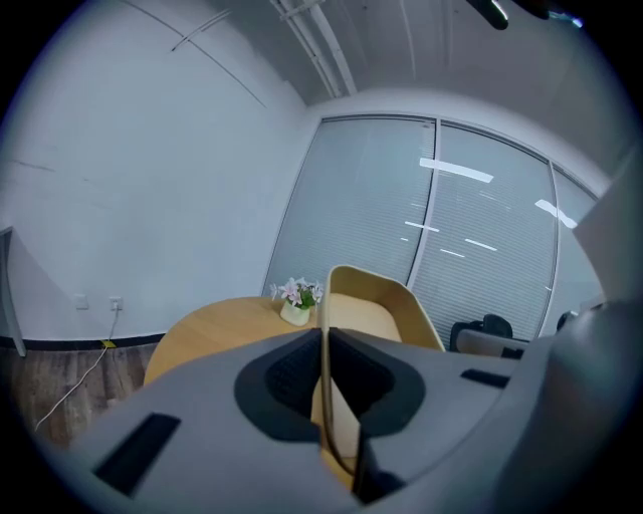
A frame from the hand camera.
<question>Camera-to-pixel <369, 329> range (cm)? Roughly is fine. Tell me briefly.</question>
<answer>Maybe 15 centimeters.</answer>
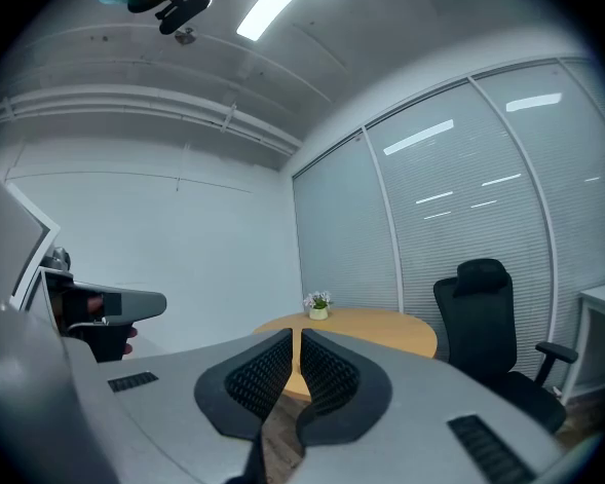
<question>Camera-to-pixel <162, 288> range (cm)? Roughly is fine. Tell me briefly.</question>
<answer>Maybe 101 centimeters.</answer>
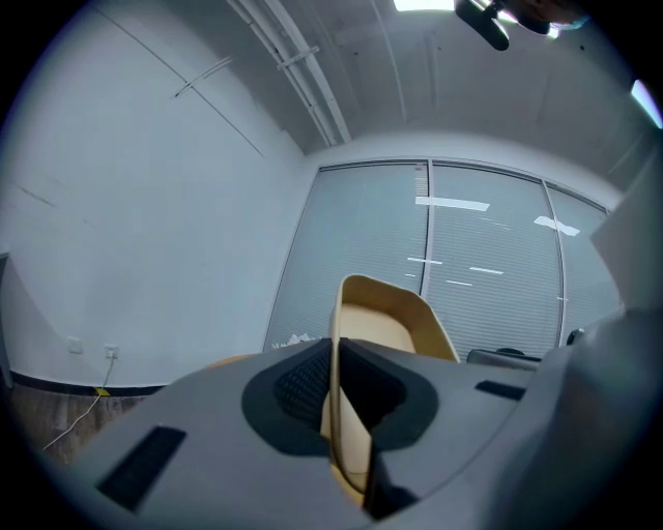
<question>Camera-to-pixel <327, 297> range (cm)? Roughly is fine. Tell me briefly.</question>
<answer>Maybe 107 centimeters.</answer>
